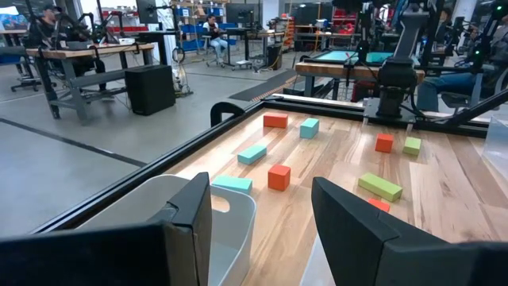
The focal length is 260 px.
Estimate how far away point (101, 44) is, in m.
3.02
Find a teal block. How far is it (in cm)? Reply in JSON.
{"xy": [255, 152], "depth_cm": 51.1}
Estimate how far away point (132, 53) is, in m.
3.55
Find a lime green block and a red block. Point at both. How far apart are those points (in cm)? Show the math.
Lime green block: at (385, 189), depth ≈ 39.7 cm
Red block: at (279, 173), depth ≈ 41.4 cm
Offset in the image plane ≈ 16.4 cm
Depth offset = 41.4 - 39.7 = 1.7 cm
Distance = √(offset in the image plane² + depth offset²) = √(16.4² + 1.7²) = 16.5 cm
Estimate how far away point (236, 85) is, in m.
4.56
